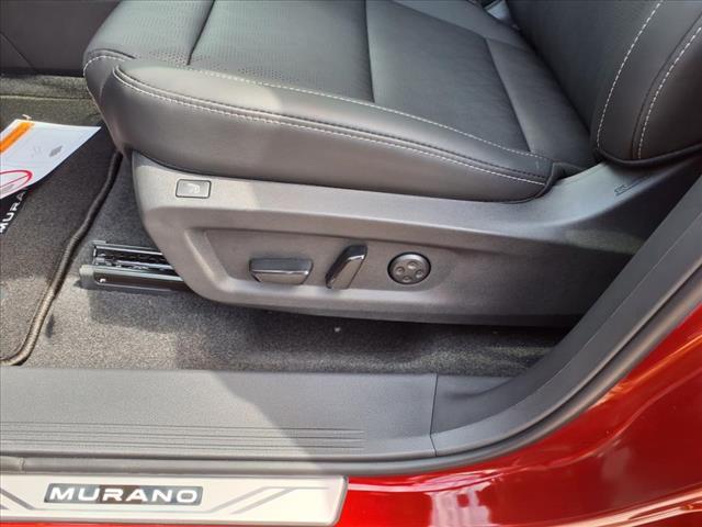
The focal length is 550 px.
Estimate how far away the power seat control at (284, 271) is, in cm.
59.6
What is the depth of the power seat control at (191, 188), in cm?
52.1
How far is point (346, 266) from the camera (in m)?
0.583
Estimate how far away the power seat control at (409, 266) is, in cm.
60.5
